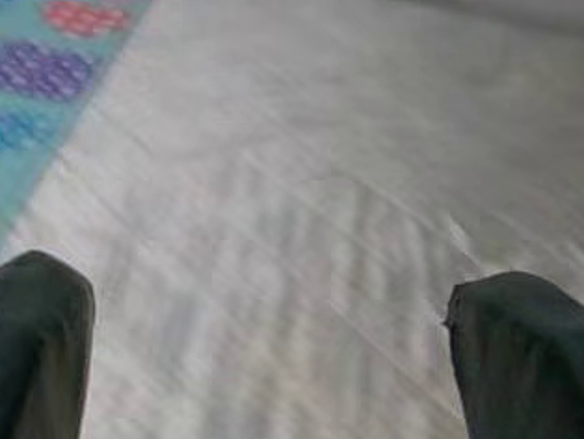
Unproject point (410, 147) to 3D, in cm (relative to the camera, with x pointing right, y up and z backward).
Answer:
(14.6, 8.9, -98.4)

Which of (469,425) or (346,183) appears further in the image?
(346,183)

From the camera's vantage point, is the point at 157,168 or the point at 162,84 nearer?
the point at 157,168

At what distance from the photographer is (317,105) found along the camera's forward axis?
3.374 feet

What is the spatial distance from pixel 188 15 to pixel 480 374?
3.800 ft

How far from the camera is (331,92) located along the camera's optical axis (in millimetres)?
1069

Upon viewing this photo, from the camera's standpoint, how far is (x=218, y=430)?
22.10 inches

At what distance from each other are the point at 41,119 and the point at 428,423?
0.540 metres

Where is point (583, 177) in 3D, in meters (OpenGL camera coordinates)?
(0.371, 0.052, -1.024)

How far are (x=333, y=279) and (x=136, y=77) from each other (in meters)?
0.426

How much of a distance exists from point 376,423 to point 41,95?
1.859ft

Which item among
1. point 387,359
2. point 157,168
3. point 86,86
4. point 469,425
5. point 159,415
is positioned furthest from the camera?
point 86,86

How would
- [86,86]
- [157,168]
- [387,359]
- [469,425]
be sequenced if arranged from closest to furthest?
1. [469,425]
2. [387,359]
3. [157,168]
4. [86,86]

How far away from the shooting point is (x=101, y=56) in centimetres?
101.2

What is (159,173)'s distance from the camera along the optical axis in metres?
0.819

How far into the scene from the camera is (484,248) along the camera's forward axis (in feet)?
2.755

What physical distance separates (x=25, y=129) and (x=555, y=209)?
0.626 m

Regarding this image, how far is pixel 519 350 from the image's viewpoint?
0.085 meters

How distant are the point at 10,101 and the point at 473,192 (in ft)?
1.830

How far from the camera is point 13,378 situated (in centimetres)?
6.6

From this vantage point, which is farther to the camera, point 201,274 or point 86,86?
point 86,86

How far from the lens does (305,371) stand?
0.630 metres

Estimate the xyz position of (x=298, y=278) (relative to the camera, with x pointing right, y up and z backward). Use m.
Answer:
(0.005, -0.057, -0.728)
